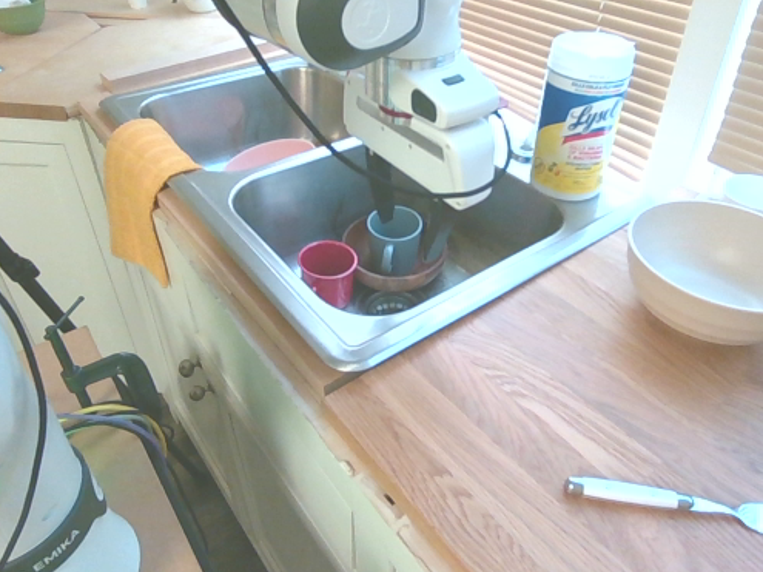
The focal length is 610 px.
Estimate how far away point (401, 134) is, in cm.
57.9
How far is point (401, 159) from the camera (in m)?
0.594
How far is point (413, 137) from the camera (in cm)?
56.8
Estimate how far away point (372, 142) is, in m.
0.630
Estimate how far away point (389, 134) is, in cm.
59.7
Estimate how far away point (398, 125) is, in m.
0.582
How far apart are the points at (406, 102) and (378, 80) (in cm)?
3.3
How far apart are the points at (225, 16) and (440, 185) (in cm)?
23.7
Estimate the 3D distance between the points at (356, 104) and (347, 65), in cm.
18.0
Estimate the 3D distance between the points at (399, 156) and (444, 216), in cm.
7.3
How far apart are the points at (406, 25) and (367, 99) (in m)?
0.165
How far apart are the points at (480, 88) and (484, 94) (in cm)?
0.8
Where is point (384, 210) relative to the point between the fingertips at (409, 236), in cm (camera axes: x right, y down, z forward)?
-2.7, -3.0, 1.5
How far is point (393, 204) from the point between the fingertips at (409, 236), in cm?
4.5
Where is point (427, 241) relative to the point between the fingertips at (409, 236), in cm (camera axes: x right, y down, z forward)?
1.6, 0.5, -5.0
